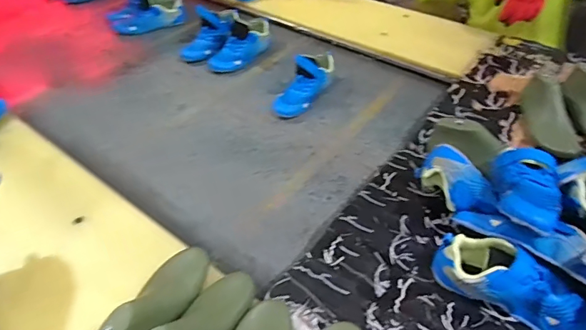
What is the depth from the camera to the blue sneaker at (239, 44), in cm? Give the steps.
Edge pixels: (261, 18), (226, 73)
Physical span across the line of sight ≈ 18.4 cm
Apparent span = sqrt((261 - 226)^2 + (73 - 18)^2) = 65 px
Focal length ≈ 450 px
Distance = focal length * physical span / apparent span = 450 * 18.4 / 65 = 127.4 cm
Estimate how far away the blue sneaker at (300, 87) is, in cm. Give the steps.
Edge pixels: (320, 54), (289, 118)
Physical span across the line of sight ≈ 17.6 cm
Apparent span = sqrt((320 - 289)^2 + (118 - 54)^2) = 71 px
Distance = focal length * physical span / apparent span = 450 * 17.6 / 71 = 111.5 cm
